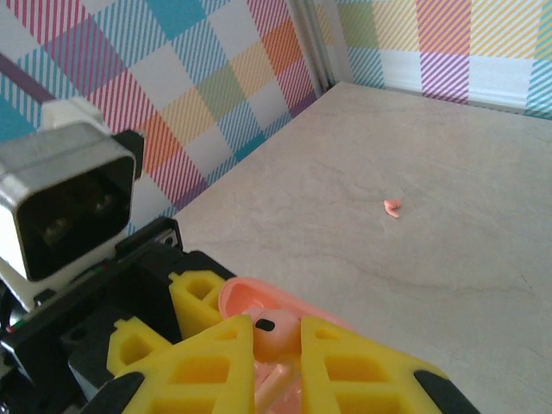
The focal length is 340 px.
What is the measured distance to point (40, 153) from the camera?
9.8cm

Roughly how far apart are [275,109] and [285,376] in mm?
746

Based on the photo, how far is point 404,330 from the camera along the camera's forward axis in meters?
0.364

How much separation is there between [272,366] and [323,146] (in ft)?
1.886

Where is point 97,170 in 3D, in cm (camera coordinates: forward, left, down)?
(10.4, 5.4, -1.2)

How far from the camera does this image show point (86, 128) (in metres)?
0.113

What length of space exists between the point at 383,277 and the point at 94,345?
360mm

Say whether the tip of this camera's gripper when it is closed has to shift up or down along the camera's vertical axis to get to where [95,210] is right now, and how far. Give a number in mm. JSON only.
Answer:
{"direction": "up", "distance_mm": 34}

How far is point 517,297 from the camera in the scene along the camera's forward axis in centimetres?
34.5

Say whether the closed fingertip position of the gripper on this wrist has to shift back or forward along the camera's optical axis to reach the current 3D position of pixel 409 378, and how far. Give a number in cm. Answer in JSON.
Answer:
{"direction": "back", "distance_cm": 3.3}

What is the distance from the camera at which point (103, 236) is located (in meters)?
0.125

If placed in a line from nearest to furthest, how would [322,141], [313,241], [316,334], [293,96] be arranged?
[316,334]
[313,241]
[322,141]
[293,96]

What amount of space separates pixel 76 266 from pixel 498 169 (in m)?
0.507

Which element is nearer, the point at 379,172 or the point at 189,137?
the point at 379,172

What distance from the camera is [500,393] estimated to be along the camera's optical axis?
0.981 ft

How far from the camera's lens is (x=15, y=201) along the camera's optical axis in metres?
0.088

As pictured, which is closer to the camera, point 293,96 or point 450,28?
point 450,28

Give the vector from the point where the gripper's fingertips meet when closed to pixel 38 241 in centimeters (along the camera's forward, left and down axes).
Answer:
(0.8, 7.1, -2.5)

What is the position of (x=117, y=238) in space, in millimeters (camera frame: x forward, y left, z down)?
(164, 75, 15)

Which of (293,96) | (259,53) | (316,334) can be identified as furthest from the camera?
(293,96)

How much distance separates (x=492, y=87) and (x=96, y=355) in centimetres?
63.0

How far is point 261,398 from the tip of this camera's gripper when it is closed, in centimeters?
2.0

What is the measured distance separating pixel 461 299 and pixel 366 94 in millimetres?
479

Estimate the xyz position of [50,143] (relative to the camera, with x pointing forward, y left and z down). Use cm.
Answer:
(10.2, 6.7, -2.0)

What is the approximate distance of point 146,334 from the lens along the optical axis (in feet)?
0.405

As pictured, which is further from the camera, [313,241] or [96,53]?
[96,53]

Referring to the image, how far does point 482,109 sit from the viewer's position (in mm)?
545
